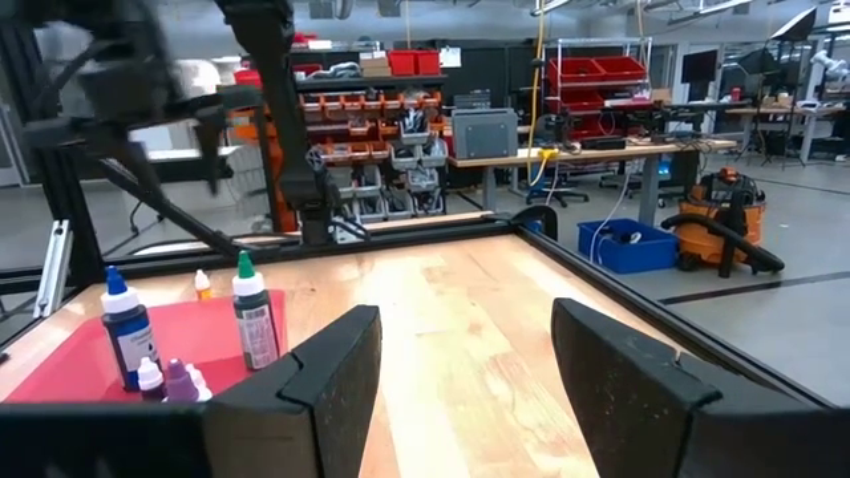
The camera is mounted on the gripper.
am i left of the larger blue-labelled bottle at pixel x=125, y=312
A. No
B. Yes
A
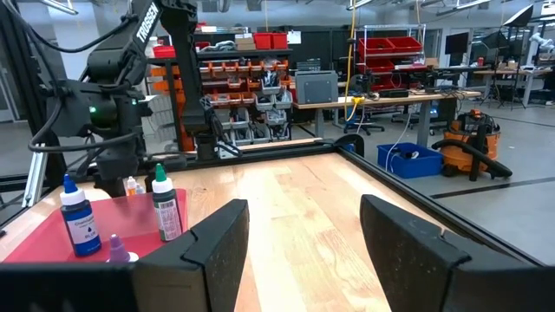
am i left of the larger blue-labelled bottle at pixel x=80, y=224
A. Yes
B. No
B
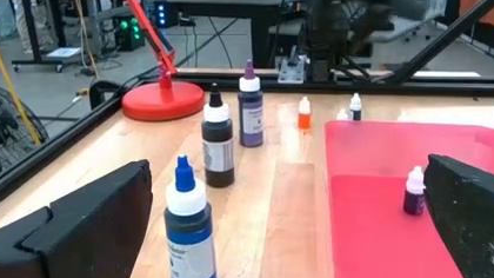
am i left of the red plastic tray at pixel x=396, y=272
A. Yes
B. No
A
